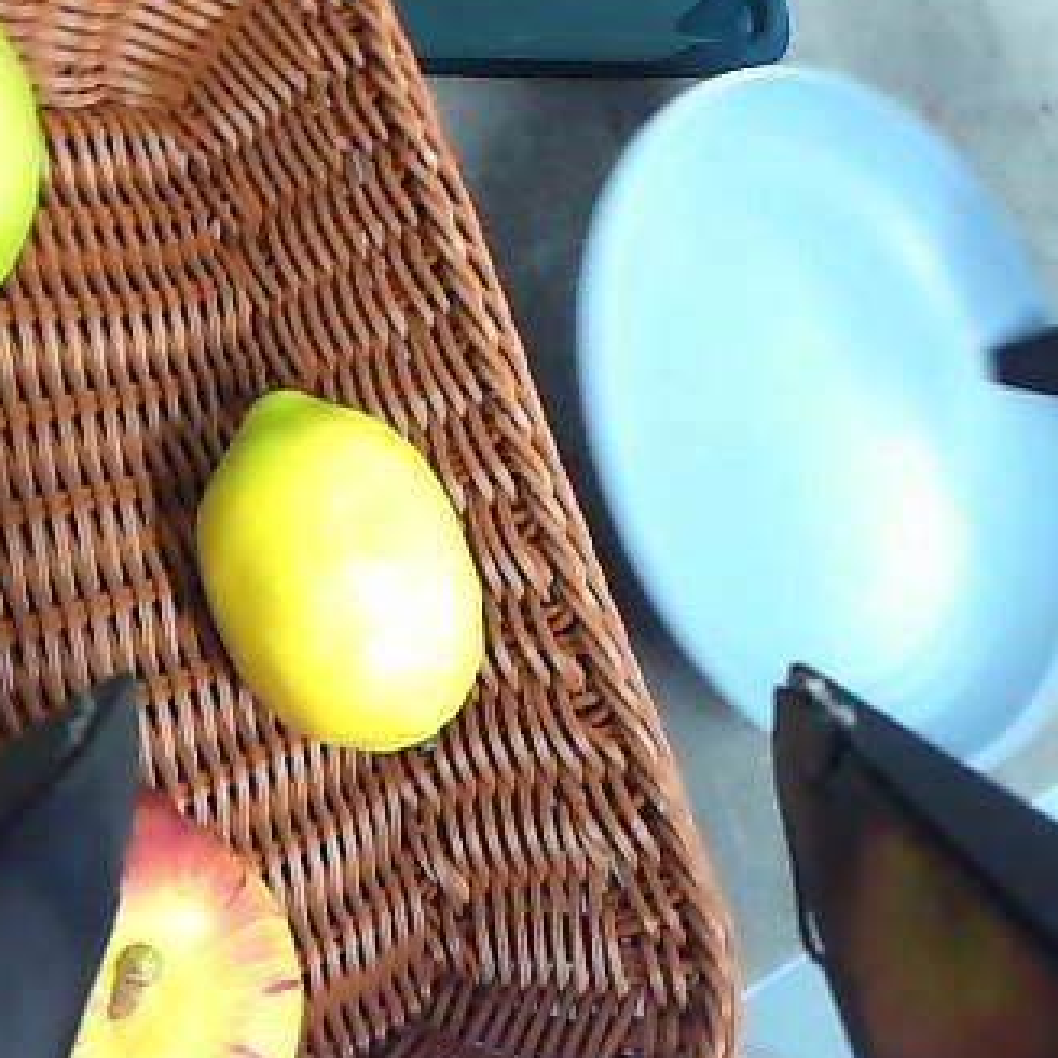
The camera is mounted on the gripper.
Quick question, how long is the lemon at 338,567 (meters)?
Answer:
around 0.079 m
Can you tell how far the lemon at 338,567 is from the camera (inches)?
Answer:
It's roughly 11.6 in from the lens.
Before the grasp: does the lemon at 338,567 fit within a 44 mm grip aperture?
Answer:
no
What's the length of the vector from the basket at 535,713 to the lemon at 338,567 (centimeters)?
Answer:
Roughly 6.8 cm in a straight line.
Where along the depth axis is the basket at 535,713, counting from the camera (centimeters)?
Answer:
Looks like 33.3 cm.
